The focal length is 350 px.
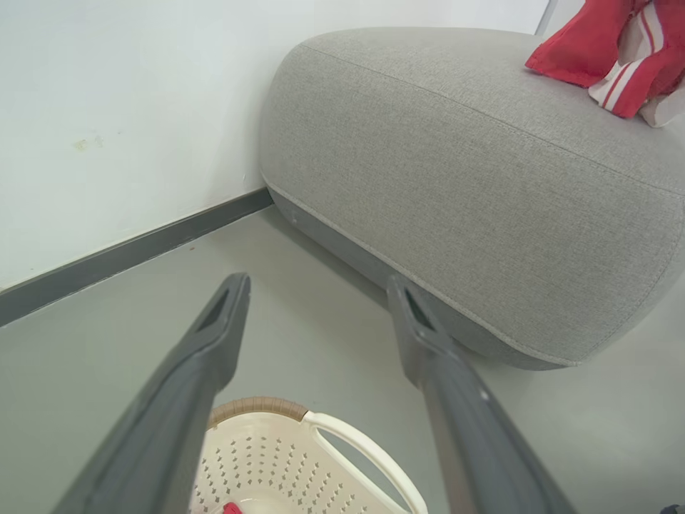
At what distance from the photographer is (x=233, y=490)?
0.30m

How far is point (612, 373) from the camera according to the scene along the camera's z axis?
1.938 feet

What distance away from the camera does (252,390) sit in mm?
421

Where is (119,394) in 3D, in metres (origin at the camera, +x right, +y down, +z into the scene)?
(-0.265, 0.164, 0.378)

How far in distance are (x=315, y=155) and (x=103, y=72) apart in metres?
0.27

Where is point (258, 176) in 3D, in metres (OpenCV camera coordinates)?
(-0.159, -0.152, 0.651)

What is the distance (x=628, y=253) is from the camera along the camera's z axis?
0.33 metres

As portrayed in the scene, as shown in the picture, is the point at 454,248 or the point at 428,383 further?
the point at 454,248

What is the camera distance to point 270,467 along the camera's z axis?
30.4 cm

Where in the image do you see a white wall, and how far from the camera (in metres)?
(36, 106), 0.331 metres

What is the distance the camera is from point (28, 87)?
1.039 ft

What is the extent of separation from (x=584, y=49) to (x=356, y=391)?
48.1 centimetres

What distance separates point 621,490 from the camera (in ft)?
1.44

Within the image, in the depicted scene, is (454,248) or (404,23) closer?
(454,248)

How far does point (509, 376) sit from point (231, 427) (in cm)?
44.2

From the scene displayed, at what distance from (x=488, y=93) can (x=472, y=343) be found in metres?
0.30

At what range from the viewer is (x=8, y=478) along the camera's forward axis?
0.29 m
